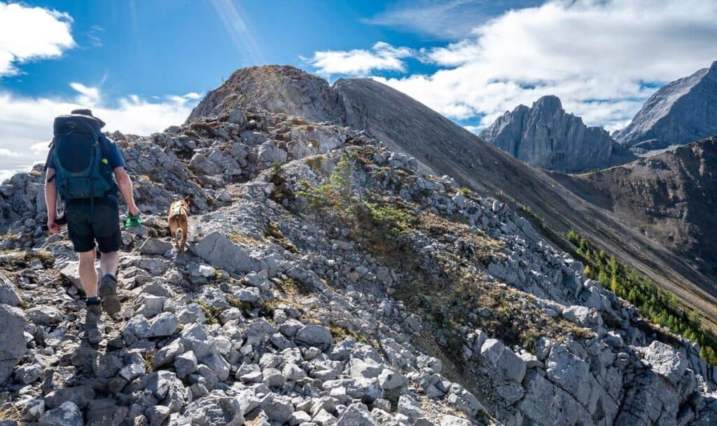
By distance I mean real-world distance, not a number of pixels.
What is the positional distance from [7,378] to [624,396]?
2003cm

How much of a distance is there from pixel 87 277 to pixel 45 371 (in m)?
1.74

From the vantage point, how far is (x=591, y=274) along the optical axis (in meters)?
51.2

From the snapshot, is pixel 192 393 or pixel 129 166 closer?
pixel 192 393

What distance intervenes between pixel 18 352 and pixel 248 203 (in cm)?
1109

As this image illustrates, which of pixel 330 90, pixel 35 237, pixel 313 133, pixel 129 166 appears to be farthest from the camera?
pixel 330 90

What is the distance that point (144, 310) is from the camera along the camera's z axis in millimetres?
6777

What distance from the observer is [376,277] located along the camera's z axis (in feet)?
49.2

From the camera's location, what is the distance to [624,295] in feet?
175

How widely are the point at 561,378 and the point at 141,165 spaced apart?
61.1 feet

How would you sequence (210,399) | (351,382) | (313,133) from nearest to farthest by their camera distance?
(210,399), (351,382), (313,133)

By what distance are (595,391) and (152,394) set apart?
16.0 m

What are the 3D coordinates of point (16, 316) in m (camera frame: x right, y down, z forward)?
(-4.76, 1.44, 5.27)

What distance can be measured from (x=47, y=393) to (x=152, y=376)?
1.17 meters

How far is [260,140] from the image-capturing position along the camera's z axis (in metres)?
25.2

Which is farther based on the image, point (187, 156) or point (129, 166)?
point (187, 156)

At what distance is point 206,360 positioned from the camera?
235 inches

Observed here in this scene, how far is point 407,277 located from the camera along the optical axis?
15797 mm

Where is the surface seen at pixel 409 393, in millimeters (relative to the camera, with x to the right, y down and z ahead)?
(1020, 3624, 7605)

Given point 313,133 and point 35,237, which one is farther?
point 313,133

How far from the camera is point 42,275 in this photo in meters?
7.24

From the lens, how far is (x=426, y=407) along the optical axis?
7.75 metres

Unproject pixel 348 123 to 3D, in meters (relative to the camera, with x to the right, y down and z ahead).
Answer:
(-1.40, -12.34, 52.28)
